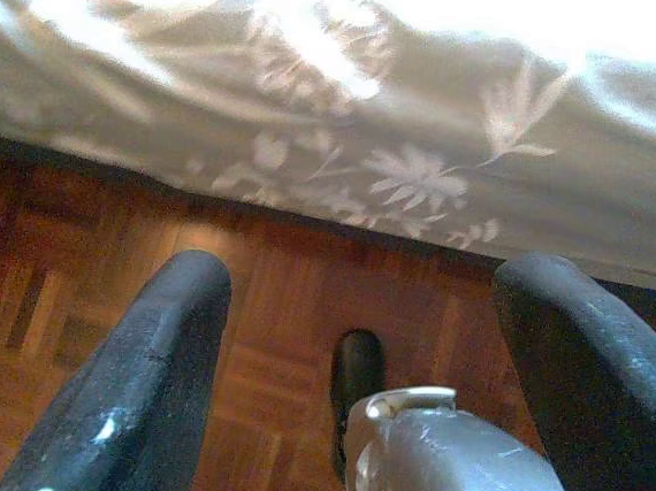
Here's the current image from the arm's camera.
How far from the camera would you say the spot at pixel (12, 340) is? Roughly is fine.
0.67 m.
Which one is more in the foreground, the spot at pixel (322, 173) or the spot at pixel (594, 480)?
The spot at pixel (594, 480).
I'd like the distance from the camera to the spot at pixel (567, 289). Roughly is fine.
0.08 m.
